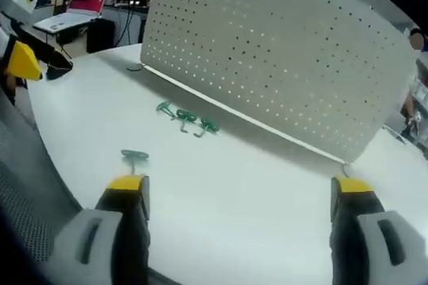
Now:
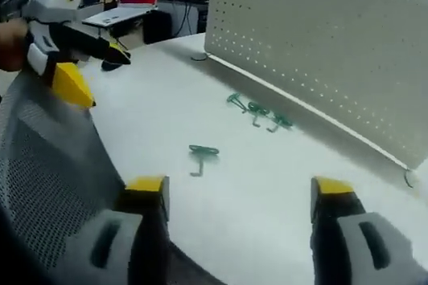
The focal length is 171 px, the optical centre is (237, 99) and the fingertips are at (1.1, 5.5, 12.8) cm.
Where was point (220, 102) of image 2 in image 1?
[150, 110]
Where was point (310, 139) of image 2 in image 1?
[237, 142]
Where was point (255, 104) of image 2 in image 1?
[183, 112]
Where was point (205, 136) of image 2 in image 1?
[136, 140]
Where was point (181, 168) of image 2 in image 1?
[115, 172]
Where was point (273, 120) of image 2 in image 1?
[200, 125]
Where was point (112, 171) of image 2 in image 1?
[56, 179]
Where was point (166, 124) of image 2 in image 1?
[102, 130]
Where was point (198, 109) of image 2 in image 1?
[130, 117]
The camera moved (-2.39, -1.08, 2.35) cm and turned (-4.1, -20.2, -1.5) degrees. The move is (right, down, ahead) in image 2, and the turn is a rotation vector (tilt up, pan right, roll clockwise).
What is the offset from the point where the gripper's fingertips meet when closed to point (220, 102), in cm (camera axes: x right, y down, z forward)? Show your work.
Same point in image 1: (150, 110)
Lens distortion: too large to triangulate
Depth by eye ≈ 34.8 cm
Right of the camera ≈ -3.7 cm
Down from the camera ≈ 0.6 cm
Offset = (right, down, depth) − fingertips = (-3.7, 0.6, 34.8) − (1.1, 5.5, 12.8) = (-4.8, -4.9, 22.0) cm
Between the fingers? no
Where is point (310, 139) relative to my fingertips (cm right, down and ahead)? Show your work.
Same point in image 1: (237, 142)
Lens distortion: too large to triangulate
Depth by eye ≈ 30.2 cm
Right of the camera ≈ 14.1 cm
Down from the camera ≈ 7.8 cm
Offset = (right, down, depth) − fingertips = (14.1, 7.8, 30.2) − (1.1, 5.5, 12.8) = (13.0, 2.3, 17.4) cm
Between the fingers? no
